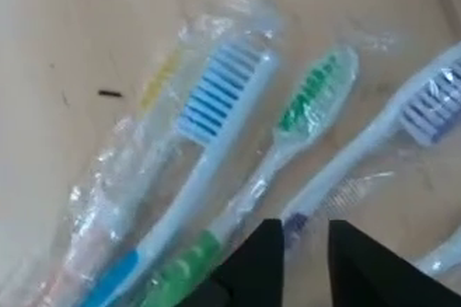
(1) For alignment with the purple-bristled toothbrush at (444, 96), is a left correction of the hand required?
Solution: No.
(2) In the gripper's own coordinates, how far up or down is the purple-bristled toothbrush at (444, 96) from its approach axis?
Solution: Up 2.9 centimeters.
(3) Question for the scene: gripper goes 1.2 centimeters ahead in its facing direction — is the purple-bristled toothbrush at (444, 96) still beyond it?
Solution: Yes.
